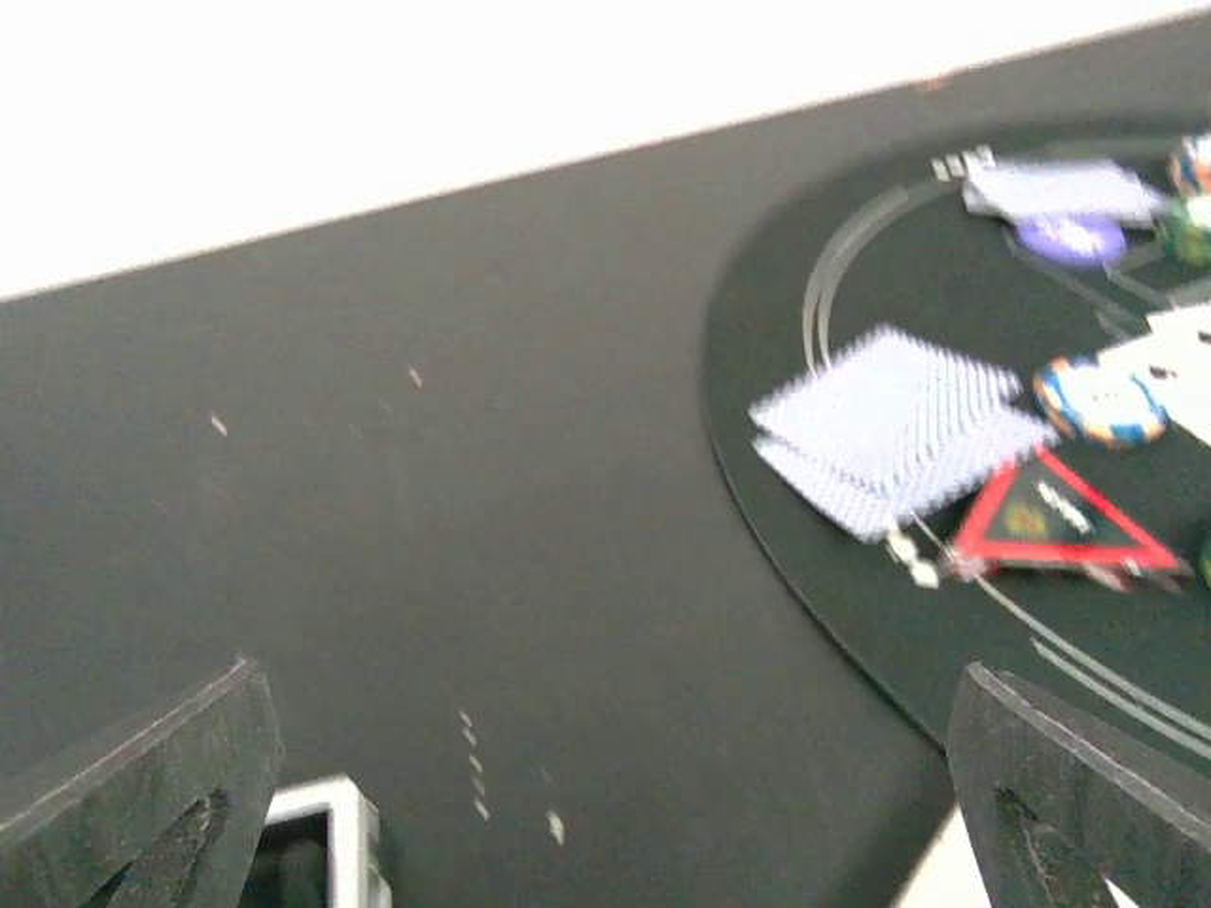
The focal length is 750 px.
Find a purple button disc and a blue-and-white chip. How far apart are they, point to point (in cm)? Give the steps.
Purple button disc: pixel (1073, 241), depth ~ 35.2 cm
Blue-and-white chip: pixel (1104, 405), depth ~ 26.8 cm
Offset in the image plane ~ 9.5 cm
Depth offset = 35.2 - 26.8 = 8.4 cm
Distance = sqrt(offset in the image plane**2 + depth offset**2) = sqrt(9.5**2 + 8.4**2) = 12.7 cm
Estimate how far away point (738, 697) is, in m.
0.211
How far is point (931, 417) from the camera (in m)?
0.274
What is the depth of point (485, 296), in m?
0.374
